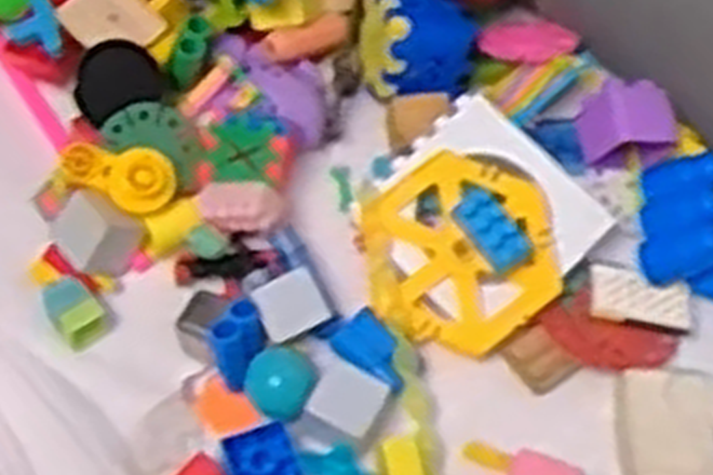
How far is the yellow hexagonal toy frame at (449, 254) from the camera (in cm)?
68.9
